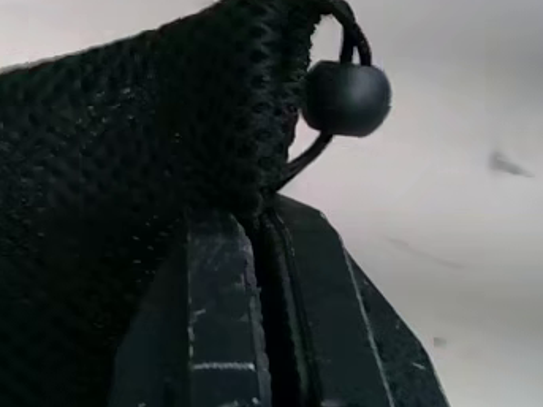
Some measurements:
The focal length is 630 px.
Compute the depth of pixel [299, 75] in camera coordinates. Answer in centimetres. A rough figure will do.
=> 9 centimetres
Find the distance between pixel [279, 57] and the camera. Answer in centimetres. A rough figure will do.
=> 9 centimetres
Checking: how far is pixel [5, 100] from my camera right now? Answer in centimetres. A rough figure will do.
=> 11 centimetres
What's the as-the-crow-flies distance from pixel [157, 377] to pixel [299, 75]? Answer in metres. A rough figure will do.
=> 0.05 metres
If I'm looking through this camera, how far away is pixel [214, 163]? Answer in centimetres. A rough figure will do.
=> 9 centimetres
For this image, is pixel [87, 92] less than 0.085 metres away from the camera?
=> no
